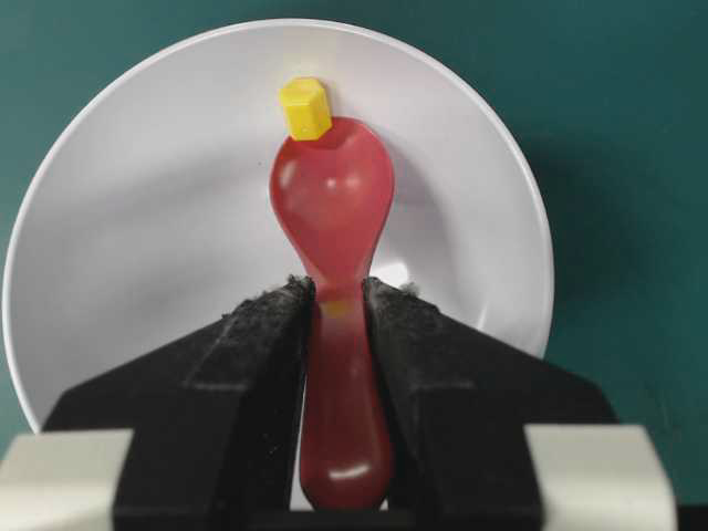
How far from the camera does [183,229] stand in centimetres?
24.9

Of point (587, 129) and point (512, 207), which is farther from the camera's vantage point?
point (587, 129)

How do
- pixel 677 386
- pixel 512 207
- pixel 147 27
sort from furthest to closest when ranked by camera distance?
1. pixel 147 27
2. pixel 677 386
3. pixel 512 207

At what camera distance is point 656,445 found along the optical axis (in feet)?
0.78

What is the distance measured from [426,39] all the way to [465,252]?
105 mm

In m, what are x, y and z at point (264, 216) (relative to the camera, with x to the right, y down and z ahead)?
(-0.030, -0.021, 0.256)

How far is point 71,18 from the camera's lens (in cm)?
31.1

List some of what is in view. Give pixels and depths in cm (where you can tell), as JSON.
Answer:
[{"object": "scoop", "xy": [331, 199]}, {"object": "yellow hexagonal prism block", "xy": [304, 107], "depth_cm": 20.4}]

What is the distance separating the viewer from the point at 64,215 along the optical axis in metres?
0.22

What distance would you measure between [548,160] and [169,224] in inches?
5.45

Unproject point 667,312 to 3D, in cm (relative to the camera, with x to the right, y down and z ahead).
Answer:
(10.9, 1.3, 24.7)

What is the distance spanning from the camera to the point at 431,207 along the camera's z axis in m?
0.23

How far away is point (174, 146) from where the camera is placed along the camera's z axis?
0.769 ft

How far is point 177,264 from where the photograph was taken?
9.81 inches

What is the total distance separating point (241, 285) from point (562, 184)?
122 millimetres

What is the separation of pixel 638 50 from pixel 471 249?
0.388 ft

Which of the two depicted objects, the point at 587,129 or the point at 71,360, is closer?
the point at 71,360

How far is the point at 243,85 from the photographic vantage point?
0.23 meters
